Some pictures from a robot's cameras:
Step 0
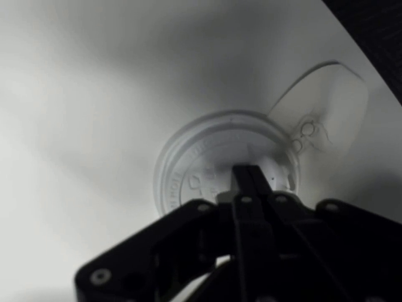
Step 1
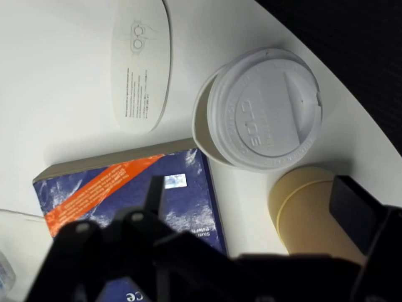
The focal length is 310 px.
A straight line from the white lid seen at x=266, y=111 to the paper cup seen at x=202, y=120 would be 4.8 cm long.
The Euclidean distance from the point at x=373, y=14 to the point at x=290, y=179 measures 104.6 cm.
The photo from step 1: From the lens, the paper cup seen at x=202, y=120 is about 23.4 cm away.
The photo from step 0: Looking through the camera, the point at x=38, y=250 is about 18.6 cm away.
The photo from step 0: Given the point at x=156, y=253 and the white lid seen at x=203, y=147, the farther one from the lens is the white lid seen at x=203, y=147.
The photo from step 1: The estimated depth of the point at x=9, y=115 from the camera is 34.0 cm.
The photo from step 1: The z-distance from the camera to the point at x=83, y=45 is 32.1 cm.
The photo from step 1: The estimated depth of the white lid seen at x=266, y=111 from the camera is 21.6 cm.
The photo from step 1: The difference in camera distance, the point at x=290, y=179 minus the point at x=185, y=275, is 26.1 cm.
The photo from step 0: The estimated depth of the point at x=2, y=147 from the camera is 16.9 cm.
